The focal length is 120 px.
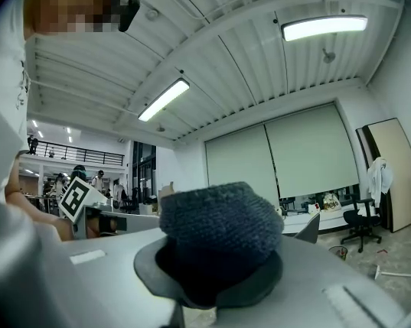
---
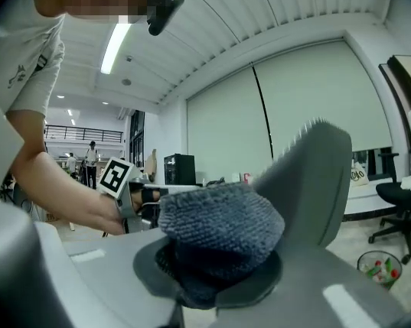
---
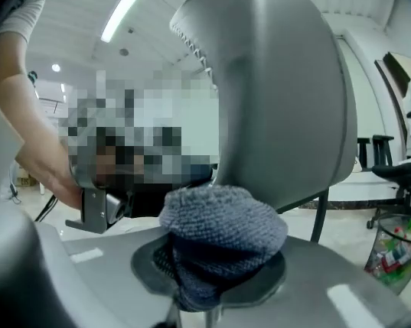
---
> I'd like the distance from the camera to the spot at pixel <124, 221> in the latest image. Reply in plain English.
I'd say 0.78 m.
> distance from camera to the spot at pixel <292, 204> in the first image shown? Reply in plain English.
About 3.09 m.
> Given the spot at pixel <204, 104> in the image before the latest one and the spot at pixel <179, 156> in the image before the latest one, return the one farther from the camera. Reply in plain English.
Farther: the spot at pixel <204, 104> in the image before the latest one
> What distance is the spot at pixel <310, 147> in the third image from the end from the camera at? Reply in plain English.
Depth: 1.82 m.
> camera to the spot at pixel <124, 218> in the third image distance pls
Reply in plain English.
It's roughly 0.82 m from the lens.
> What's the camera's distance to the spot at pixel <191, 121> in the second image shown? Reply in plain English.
The spot at pixel <191, 121> in the second image shown sits about 2.66 m away.
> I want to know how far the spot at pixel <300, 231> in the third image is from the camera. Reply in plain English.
It's 0.60 m away.
